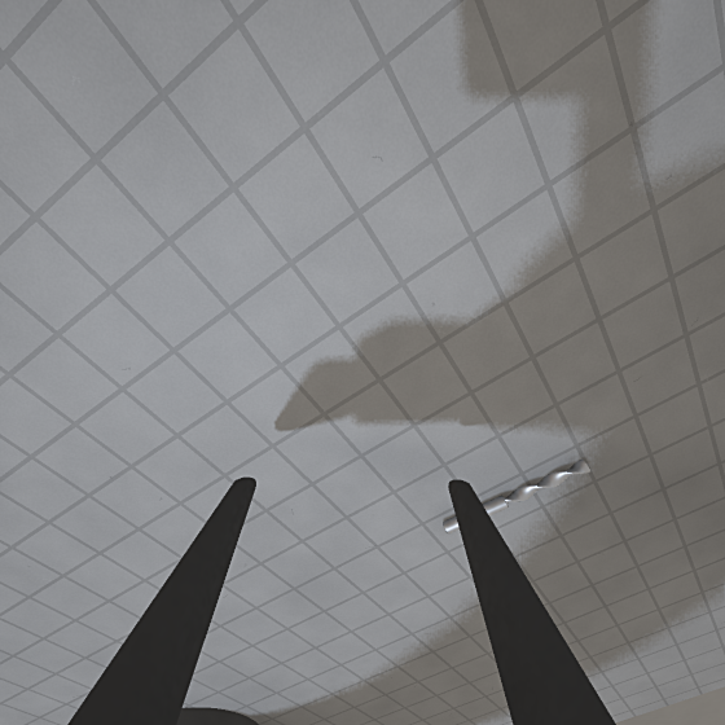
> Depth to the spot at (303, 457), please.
0.144 m
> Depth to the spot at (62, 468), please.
0.139 m
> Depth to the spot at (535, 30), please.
0.089 m
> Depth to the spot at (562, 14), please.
0.088 m
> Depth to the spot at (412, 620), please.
0.200 m
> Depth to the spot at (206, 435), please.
0.136 m
